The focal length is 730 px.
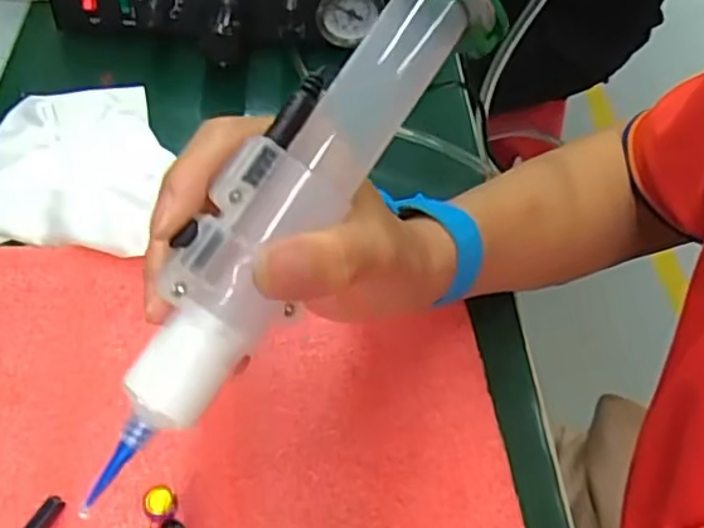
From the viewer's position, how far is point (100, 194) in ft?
1.177

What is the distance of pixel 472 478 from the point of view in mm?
308

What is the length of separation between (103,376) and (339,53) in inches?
10.44

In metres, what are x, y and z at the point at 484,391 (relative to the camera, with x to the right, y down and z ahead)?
(0.057, 0.055, 0.331)

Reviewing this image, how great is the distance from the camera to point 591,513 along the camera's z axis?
42.0 cm

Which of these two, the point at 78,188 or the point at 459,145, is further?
the point at 459,145

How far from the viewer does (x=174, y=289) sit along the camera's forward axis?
202 mm

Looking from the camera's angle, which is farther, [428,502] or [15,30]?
[15,30]

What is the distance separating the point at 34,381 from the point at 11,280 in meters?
0.055

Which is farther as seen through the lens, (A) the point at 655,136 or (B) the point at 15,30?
(B) the point at 15,30

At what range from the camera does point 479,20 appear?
0.238m

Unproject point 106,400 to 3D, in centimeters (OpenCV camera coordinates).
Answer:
(-10.5, 5.7, 30.7)

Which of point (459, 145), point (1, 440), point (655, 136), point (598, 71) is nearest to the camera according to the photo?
point (1, 440)

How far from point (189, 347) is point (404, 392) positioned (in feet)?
0.471

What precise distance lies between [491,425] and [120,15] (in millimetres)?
329

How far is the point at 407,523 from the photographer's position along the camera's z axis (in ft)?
0.966

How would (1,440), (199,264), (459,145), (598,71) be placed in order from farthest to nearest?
(598,71) → (459,145) → (1,440) → (199,264)

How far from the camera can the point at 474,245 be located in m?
0.303

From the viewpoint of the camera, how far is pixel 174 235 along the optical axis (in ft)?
0.650

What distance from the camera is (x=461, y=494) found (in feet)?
0.994

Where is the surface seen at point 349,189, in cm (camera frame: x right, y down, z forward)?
(-0.1, -2.3, 22.0)

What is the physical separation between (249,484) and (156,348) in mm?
111

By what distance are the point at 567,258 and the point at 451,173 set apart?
8.4cm
